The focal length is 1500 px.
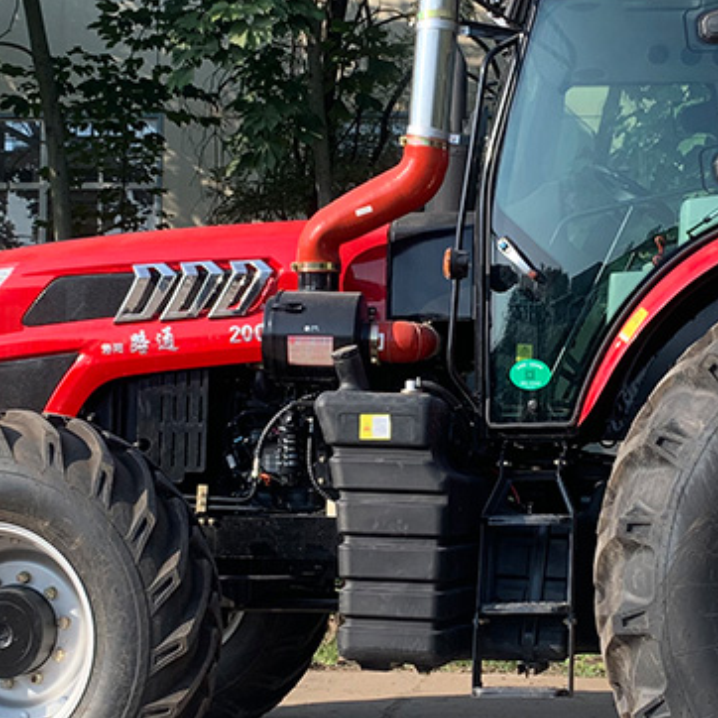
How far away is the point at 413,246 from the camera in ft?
14.8

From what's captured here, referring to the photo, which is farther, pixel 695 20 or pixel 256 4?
pixel 256 4

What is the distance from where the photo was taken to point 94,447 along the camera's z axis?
415 cm

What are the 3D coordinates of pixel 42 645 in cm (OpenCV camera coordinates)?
(-88, 80, 425)

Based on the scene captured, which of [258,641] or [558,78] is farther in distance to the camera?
[258,641]

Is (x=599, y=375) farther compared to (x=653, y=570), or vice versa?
(x=599, y=375)

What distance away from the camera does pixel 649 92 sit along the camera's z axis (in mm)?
4159

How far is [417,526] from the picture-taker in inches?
157

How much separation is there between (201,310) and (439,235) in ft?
2.64

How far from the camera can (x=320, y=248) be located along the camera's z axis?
4.46m

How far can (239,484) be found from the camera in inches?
191

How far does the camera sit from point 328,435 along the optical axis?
412 centimetres

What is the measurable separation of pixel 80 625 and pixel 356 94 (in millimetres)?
7893

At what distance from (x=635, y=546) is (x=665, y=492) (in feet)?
0.47

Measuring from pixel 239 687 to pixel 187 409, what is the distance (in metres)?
1.26

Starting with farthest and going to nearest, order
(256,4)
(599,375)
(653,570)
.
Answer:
(256,4) → (599,375) → (653,570)

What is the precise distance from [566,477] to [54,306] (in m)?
1.78

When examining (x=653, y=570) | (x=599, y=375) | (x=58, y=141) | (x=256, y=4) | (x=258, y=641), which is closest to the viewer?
(x=653, y=570)

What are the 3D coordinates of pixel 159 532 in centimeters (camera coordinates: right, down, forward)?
(-53, 46, 406)

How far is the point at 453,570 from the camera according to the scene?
3.98 m

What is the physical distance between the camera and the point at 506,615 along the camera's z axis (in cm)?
398

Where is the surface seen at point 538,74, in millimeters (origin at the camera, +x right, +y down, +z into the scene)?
(516, -817, 4264)

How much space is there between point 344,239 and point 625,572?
1503 mm
